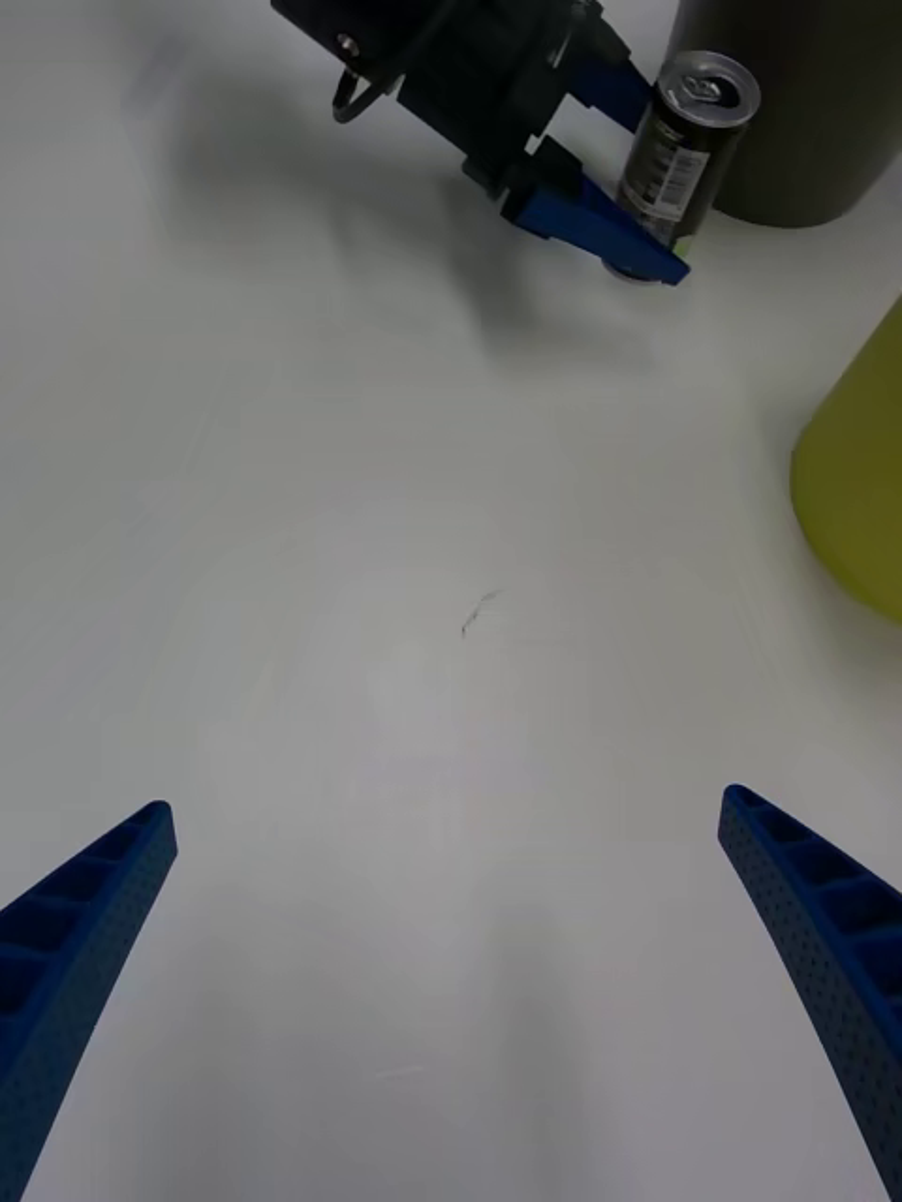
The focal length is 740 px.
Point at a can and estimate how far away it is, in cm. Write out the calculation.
Location: (688, 132)
Endpoints: (642, 125), (728, 166)
Apparent size = √((728 − 642)² + (166 − 125)²) = 95 px
True size ≈ 4.8 cm
Depth = focal length × true size / apparent size = 740 × 4.8 / 95 = 37.4 cm
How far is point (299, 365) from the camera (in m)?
0.373
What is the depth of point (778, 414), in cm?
40.5
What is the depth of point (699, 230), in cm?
45.2
